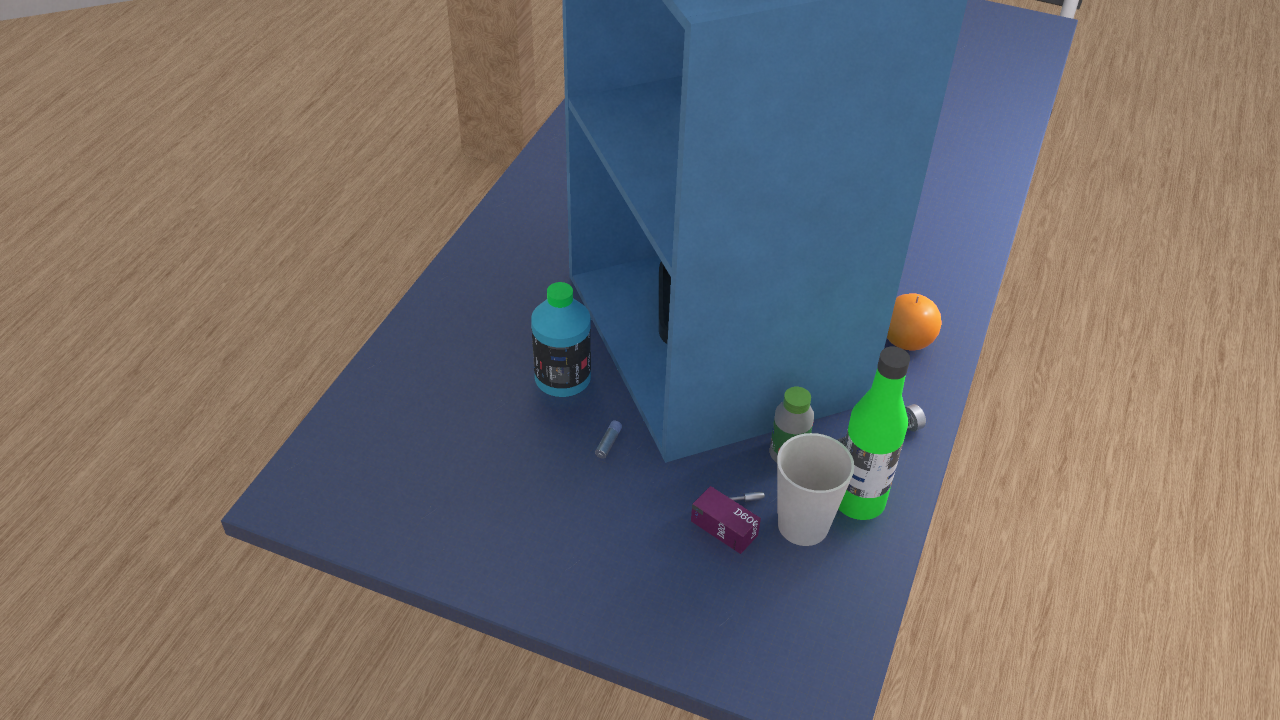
the bottle @ <877, 437> distance from lens:
1.2 m
distance from the bottle @ <877, 437> to the spot at pixel <186, 717>:
1.4 m
estimated depth of the cup @ <812, 472>:
1.3 m
farther of the spot at pixel <733, 16> and the spot at pixel <643, 357>:
The spot at pixel <643, 357>
estimated depth of the spot at pixel <927, 135>:
1.2 m
